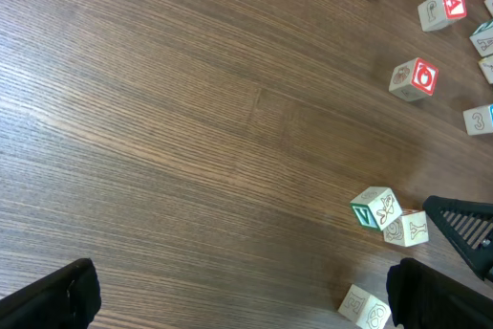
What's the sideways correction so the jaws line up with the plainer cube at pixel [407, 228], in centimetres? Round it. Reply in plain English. The horizontal offset in the image from the tool tip to the plainer cube at pixel [407, 228] is 15 centimetres to the right.
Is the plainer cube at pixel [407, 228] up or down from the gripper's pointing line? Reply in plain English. In the gripper's own frame, the vertical direction toward the plainer cube at pixel [407, 228] is down.
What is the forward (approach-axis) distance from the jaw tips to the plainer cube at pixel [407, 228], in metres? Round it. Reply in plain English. Ignoring sideways offset, the plainer cube at pixel [407, 228] is ahead of the fingertips along the gripper's pointing direction by 0.17 metres.
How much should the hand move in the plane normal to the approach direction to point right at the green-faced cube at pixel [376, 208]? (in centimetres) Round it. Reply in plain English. To line the gripper up with the green-faced cube at pixel [376, 208] in its own frame, it should move 12 centimetres to the right and 9 centimetres down.
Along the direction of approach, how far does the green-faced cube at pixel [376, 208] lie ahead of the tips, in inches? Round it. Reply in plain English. The remaining forward travel before the fingers are even with the green-faced cube at pixel [376, 208] is 7 inches.
